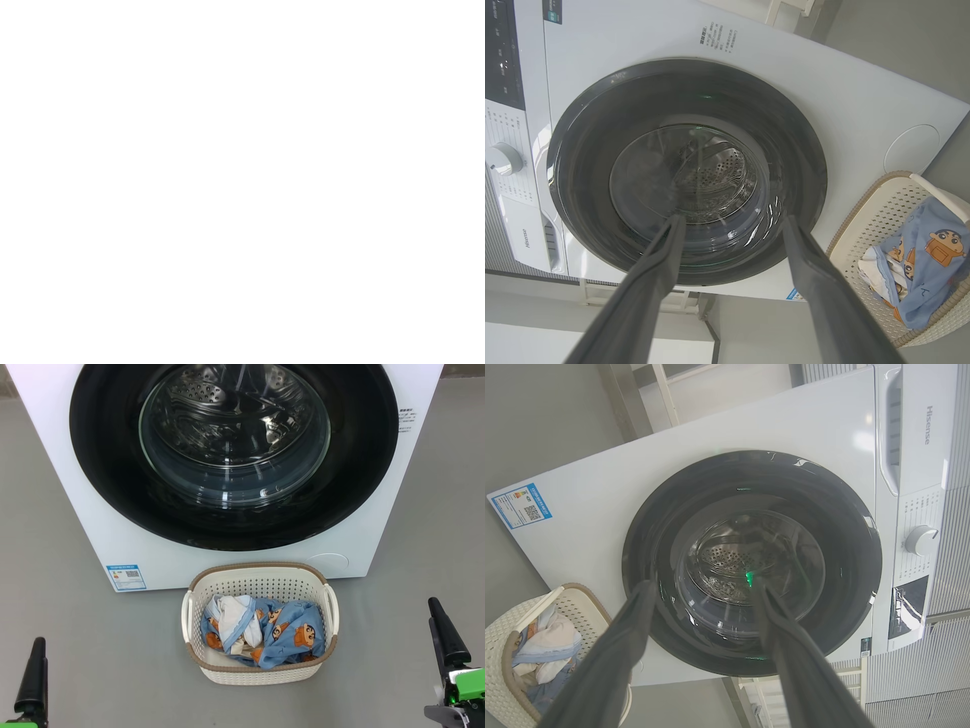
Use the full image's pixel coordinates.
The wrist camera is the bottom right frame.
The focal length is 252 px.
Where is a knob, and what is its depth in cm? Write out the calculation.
Pixel: (920, 540)
Endpoints: (909, 535), (937, 546)
Span in the image = √((937 − 909)² + (546 − 535)²) = 30 px
Actual span ≈ 5.4 cm
Depth = focal length × actual span ÷ span in the image = 252 × 5.4 ÷ 30 = 45.4 cm
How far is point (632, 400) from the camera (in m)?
1.07
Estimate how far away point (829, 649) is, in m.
0.52
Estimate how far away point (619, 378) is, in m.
1.03
